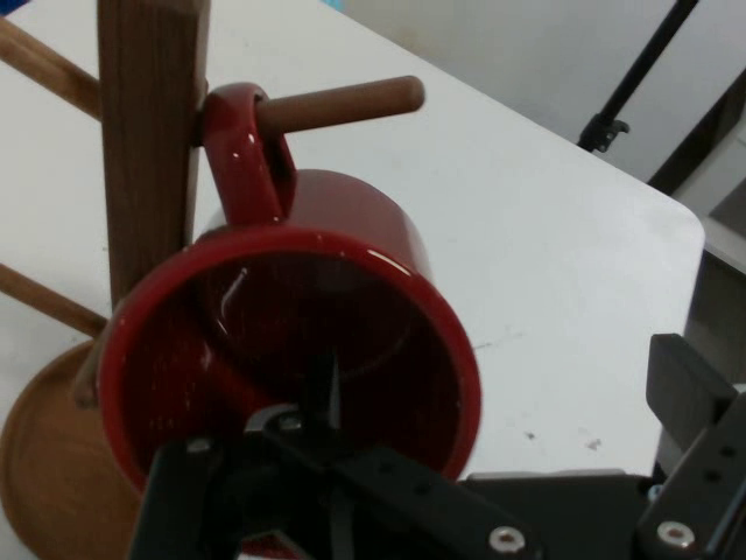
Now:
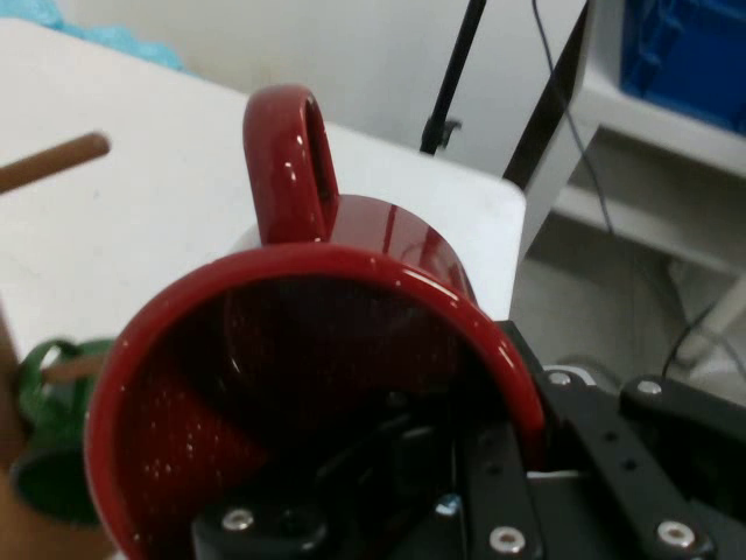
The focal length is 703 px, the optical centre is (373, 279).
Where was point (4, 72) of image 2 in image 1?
out of view
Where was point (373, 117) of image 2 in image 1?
[513, 100]
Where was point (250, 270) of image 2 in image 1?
moved
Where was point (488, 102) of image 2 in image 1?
[647, 107]
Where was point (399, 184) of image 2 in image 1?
[567, 185]
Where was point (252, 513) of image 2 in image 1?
on the gripper
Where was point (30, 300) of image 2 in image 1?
hidden
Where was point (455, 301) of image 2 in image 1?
moved
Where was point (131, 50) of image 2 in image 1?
out of view
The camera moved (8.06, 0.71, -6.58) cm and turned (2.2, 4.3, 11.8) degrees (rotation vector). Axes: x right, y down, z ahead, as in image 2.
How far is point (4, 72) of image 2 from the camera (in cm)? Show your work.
Same point in image 1: out of view, so can't triangulate
Depth by eye: about 67.1 cm
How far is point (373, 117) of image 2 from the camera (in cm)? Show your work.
Same point in image 1: (513, 100)
Lens distortion: small
With the camera's turn undone = (513, 100) rotated by (-2.2, -4.3, -11.8) degrees = (422, 111)
Parallax in x = 422 - 373 = 49 px
Pixels from centre = 422 - 373 = 49 px
Depth = (focal length * move right - pixels from centre * move ahead) / parallax = (703 * 8.06 - 49 * (-6.58)) / 49 = (5666.18 - (-322.42)) / 49 = 5988.6 / 49 = 122.2 cm
